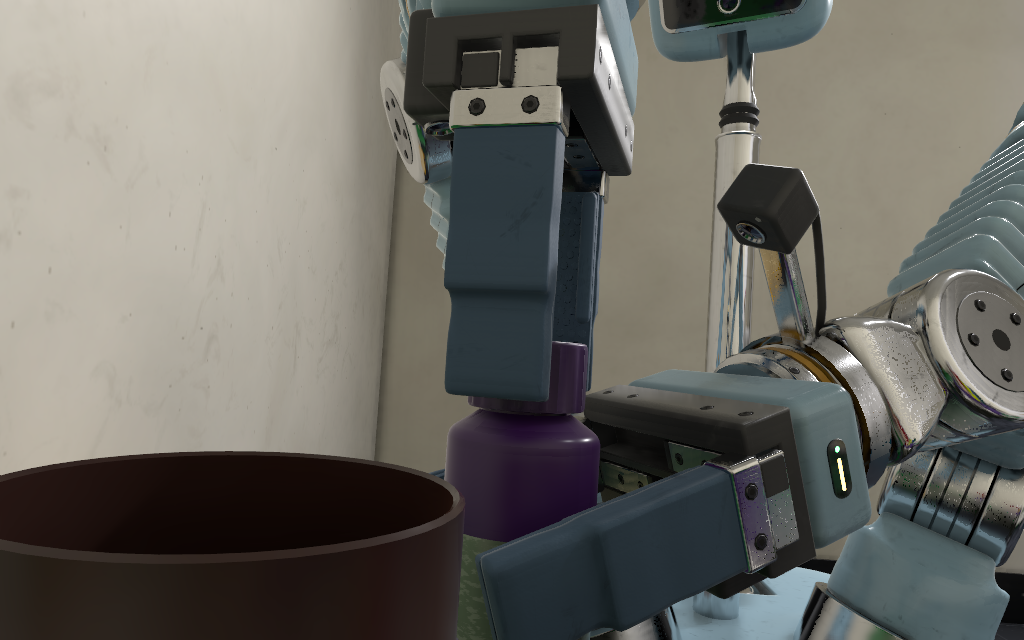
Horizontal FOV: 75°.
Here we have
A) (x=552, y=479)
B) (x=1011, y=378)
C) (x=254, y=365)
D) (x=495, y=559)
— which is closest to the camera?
(x=495, y=559)

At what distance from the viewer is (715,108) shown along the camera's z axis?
2.164 metres

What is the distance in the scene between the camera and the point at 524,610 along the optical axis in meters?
0.166

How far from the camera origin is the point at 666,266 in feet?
7.027

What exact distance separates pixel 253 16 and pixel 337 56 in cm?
45.1

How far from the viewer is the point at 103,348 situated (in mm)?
751

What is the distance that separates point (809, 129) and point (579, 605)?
7.521 ft

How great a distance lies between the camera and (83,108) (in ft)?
2.276

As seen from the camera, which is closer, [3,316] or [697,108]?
[3,316]

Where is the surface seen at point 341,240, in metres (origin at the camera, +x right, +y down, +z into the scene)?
(-0.414, -0.193, 1.632)

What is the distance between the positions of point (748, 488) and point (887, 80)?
2409mm

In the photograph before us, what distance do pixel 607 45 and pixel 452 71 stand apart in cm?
4.5

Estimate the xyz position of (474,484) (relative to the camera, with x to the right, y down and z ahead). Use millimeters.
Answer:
(-11, 49, 200)

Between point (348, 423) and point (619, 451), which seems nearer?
point (619, 451)

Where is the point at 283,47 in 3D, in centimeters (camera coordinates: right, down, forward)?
(-40.9, -48.8, 120.3)

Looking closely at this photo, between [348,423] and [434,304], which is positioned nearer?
[348,423]

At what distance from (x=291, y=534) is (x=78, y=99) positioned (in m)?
0.748

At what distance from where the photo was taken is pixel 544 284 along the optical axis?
0.577 ft

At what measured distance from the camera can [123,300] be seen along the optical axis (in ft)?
2.564

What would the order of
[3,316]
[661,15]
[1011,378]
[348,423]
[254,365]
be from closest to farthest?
[1011,378] < [3,316] < [661,15] < [254,365] < [348,423]

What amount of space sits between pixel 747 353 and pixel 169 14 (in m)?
0.871

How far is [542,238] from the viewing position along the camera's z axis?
0.580ft

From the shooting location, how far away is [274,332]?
1.245 metres
